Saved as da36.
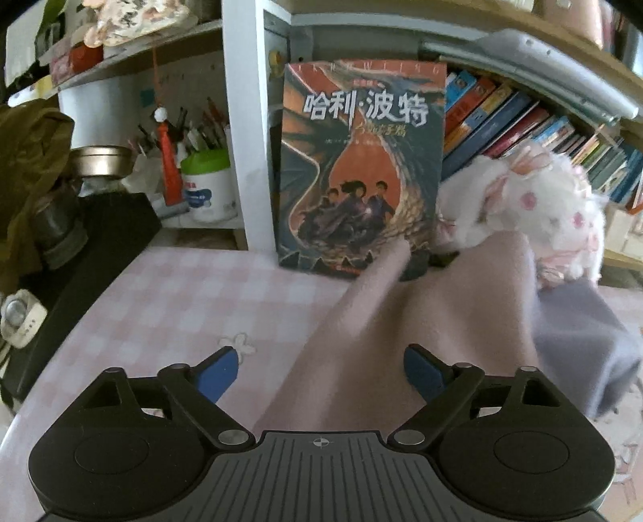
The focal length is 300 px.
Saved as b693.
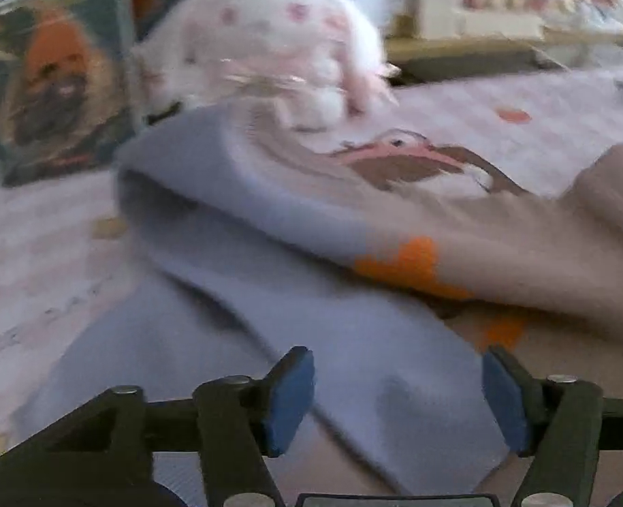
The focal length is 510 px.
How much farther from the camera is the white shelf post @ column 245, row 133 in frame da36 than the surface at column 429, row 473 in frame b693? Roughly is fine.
0.10 metres
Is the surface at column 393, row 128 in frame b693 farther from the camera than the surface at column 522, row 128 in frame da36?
yes
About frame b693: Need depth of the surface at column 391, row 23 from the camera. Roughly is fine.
~0.58 metres
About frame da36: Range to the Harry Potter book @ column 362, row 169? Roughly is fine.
~0.27 metres
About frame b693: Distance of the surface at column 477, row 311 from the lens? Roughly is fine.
~0.27 metres
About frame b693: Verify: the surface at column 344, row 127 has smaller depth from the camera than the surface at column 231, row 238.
no
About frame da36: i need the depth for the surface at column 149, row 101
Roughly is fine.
~0.53 metres
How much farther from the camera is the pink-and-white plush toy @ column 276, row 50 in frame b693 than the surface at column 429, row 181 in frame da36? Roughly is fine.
0.17 metres
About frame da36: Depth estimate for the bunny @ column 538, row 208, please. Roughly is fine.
~0.23 metres
